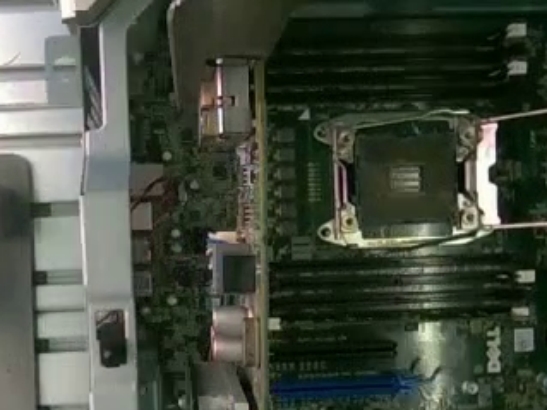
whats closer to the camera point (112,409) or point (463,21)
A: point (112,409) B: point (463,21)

A

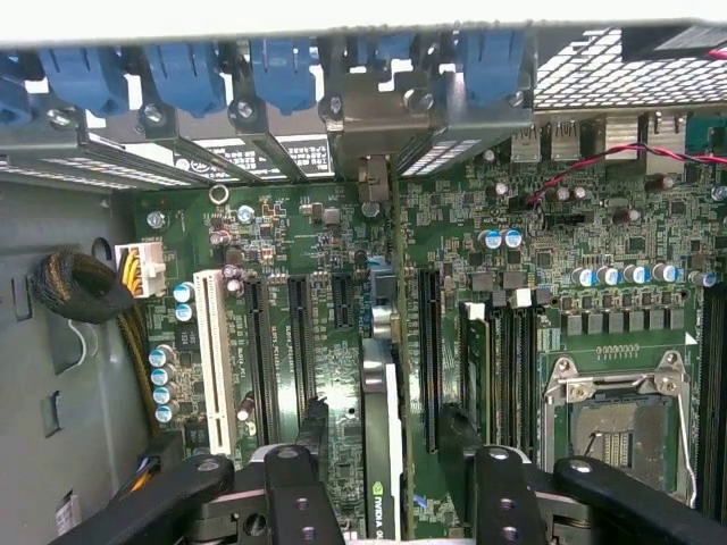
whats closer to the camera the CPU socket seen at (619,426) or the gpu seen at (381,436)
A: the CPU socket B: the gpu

B

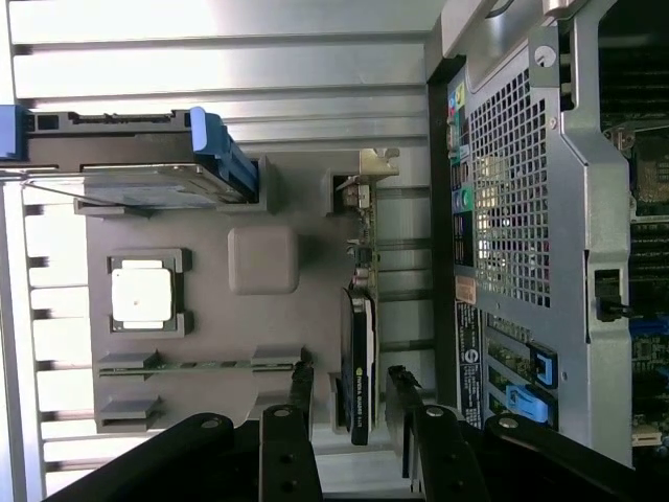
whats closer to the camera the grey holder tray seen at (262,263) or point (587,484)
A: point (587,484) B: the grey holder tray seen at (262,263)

A

